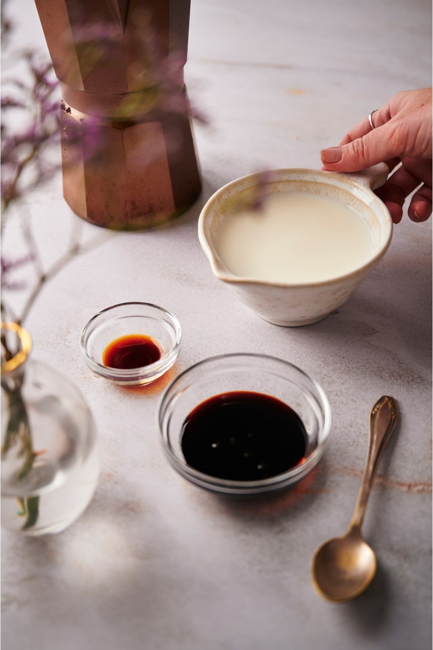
the white ceramic bowl located at (x=304, y=293) width ... 4.1 inches.
the brass spoon depth estimate ... 15.7 inches.
estimated width of the glass bowl located at (x=248, y=381) ... 3.4 inches.
